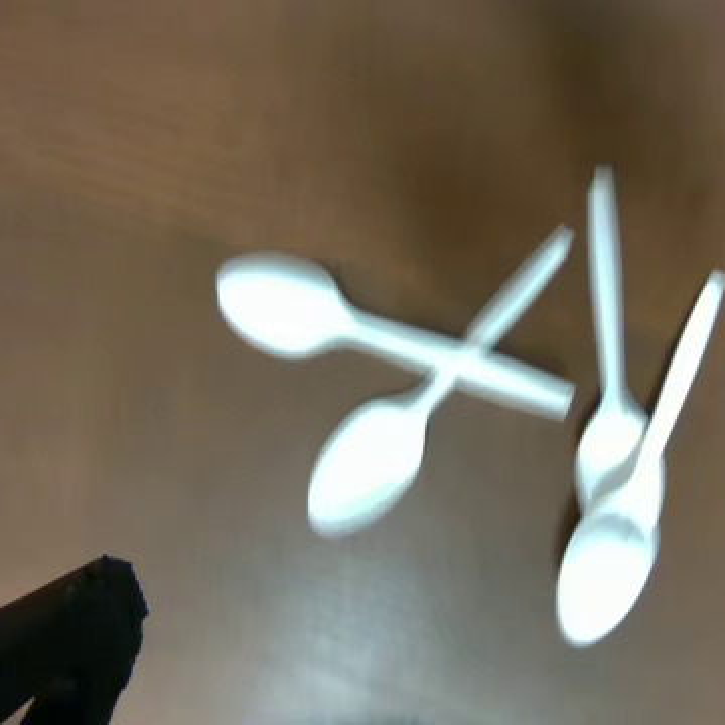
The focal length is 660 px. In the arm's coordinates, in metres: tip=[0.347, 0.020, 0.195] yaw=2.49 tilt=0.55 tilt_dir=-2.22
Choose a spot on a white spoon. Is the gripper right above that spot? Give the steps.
White spoon: at (369, 460)
Going straight down, the gripper lands at: (436, 482)
Offset right in the picture ~ -0.029 m
Offset up in the picture ~ 0.010 m
Picture right, in the arm's axes = (cos(yaw), sin(yaw)) = (cos(2.49), sin(2.49)) = (-0.795, 0.606)
Picture up, in the arm's axes = (-sin(yaw), cos(yaw)) = (-0.606, -0.795)
Move = offset right * picture right + offset up * picture up = -0.029 * (-0.795, 0.606) + 0.010 * (-0.606, -0.795) = (0.017, -0.026) m
Goal = tip + move = (0.347, 0.020) + (0.017, -0.026) = (0.364, -0.006) m
Distance to move = sqrt(0.017**2 + (-0.026)**2) = 0.031 m
Lined up (within 0.02 m)? 0.031 >= 0.02, so no
